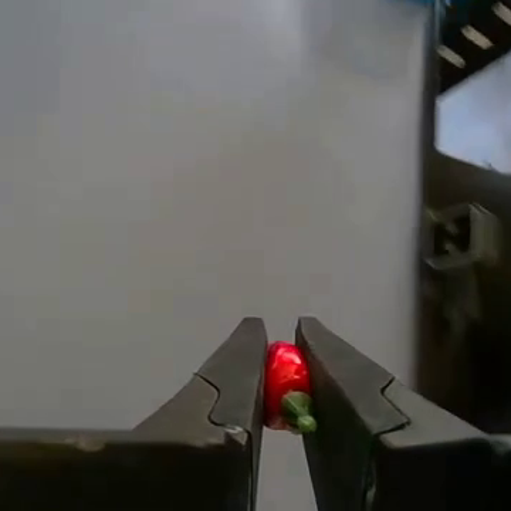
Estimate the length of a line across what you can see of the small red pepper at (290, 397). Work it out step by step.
Real span ≈ 1.6 cm
Opposite edges: (290, 344), (290, 430)
Apparent span = 430 - 344 = 86 px
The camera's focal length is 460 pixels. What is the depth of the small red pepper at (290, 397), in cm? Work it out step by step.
Depth = focal length × real span / apparent span = 460 × 1.6 / 86 = 8.6 cm
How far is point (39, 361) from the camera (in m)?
0.239
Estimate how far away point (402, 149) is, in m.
0.410
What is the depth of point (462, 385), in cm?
36.8
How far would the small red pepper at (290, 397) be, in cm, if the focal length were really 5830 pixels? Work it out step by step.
Depth = focal length × real span / apparent span = 5830 × 1.6 / 86 = 108.5 cm
